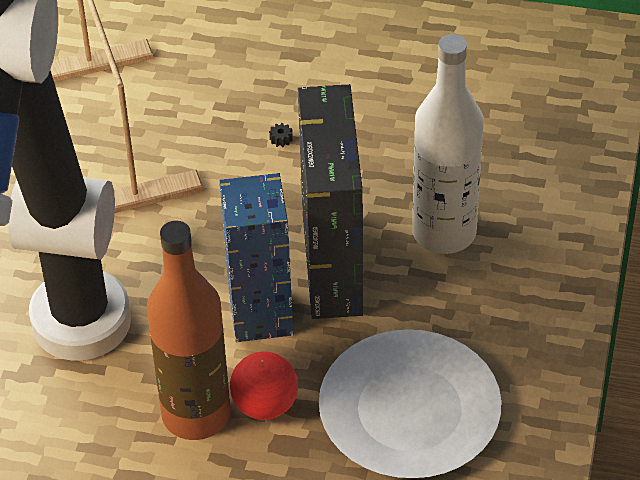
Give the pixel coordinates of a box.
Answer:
[331,201]

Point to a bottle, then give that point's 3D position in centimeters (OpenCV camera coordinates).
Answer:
[187, 342], at (-13.4, 10.4, 197.5)

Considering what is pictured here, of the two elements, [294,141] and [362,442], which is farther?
[294,141]

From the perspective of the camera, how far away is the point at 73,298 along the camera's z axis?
2129mm

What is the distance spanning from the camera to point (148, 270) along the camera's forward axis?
7.424 feet

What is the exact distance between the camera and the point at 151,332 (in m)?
1.996

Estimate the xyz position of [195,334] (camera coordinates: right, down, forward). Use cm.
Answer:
(-12.6, 9.6, 196.9)

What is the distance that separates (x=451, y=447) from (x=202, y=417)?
0.268 metres

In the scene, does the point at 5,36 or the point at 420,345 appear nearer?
the point at 5,36

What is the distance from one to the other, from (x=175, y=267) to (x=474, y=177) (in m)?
0.428

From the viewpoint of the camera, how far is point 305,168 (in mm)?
2070

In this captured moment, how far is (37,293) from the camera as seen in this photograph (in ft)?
7.213

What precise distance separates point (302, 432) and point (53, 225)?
352mm

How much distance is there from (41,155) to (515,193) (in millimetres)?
659

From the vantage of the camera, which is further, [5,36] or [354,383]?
[354,383]

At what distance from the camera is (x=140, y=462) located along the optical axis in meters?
2.089

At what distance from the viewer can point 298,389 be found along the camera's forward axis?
2.148 meters

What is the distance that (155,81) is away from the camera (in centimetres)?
246.5

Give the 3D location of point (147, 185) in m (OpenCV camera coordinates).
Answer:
(-0.207, -0.065, 2.333)
